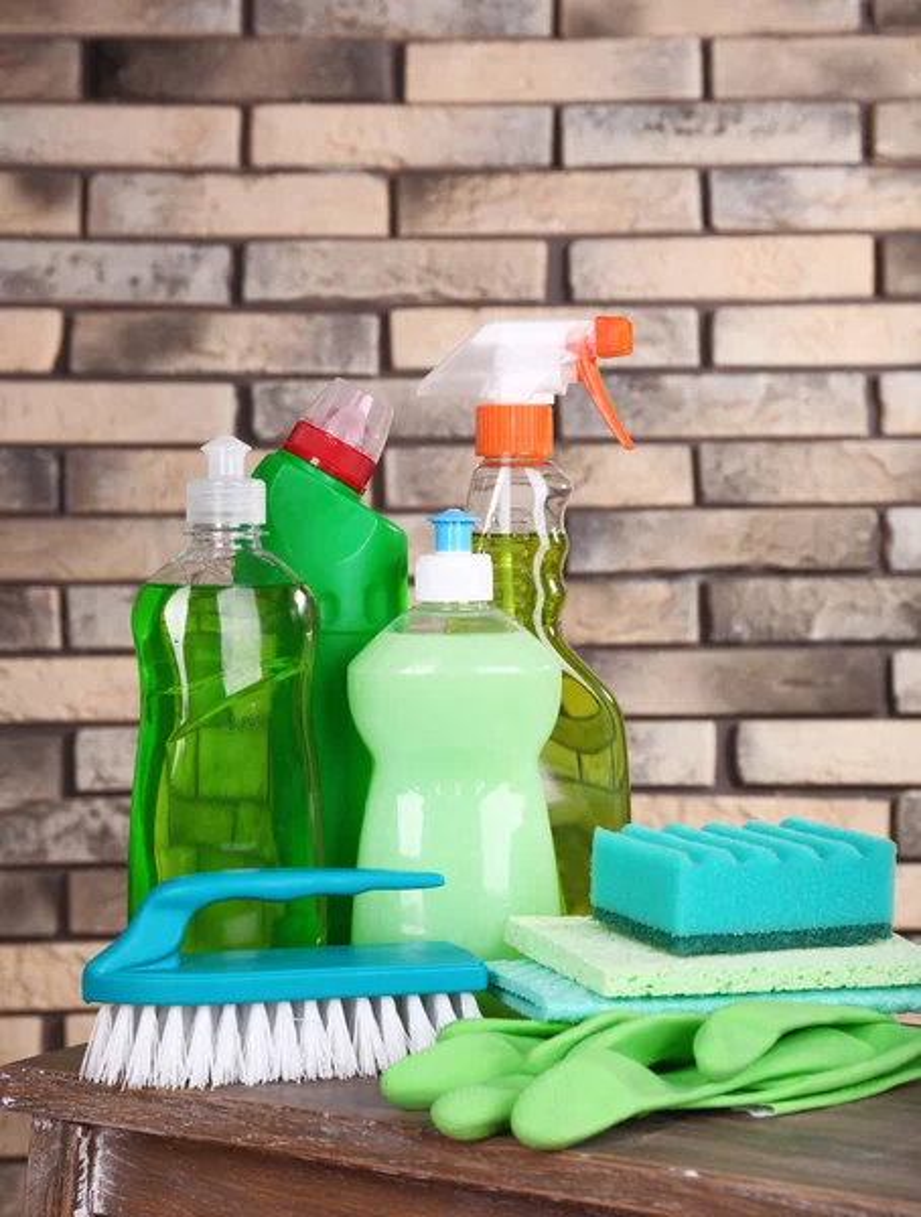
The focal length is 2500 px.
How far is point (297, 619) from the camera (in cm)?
102.8
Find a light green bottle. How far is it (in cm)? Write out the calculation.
Location: (455, 759)
Endpoints: (455, 512), (463, 946)
Span in pixels = √((463 − 455)² + (946 − 512)²) = 434 px
Physical span ≈ 17.7 cm
Depth = focal length × physical span ÷ span in pixels = 2500 × 17.7 ÷ 434 = 102.0 cm
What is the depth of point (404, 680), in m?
1.016
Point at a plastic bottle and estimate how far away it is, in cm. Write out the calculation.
Location: (542, 548)
Endpoints: (514, 325), (587, 909)
Span in pixels = √((587 − 514)² + (909 − 325)²) = 589 px
Physical span ≈ 25.9 cm
Depth = focal length × physical span ÷ span in pixels = 2500 × 25.9 ÷ 589 = 109.9 cm
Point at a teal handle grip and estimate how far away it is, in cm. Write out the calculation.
Location: (232, 885)
Endpoints: (94, 962), (443, 877)
Span in pixels = √((443 − 94)² + (962 − 877)²) = 359 px
Physical span ≈ 13.2 cm
Depth = focal length × physical span ÷ span in pixels = 2500 × 13.2 ÷ 359 = 91.9 cm
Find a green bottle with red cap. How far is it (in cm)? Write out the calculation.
Location: (339, 583)
Endpoints: (335, 380), (347, 940)
Span in pixels = √((347 − 335)² + (940 − 380)²) = 560 px
Physical span ≈ 24.1 cm
Depth = focal length × physical span ÷ span in pixels = 2500 × 24.1 ÷ 560 = 107.6 cm
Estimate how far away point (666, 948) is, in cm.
95.2
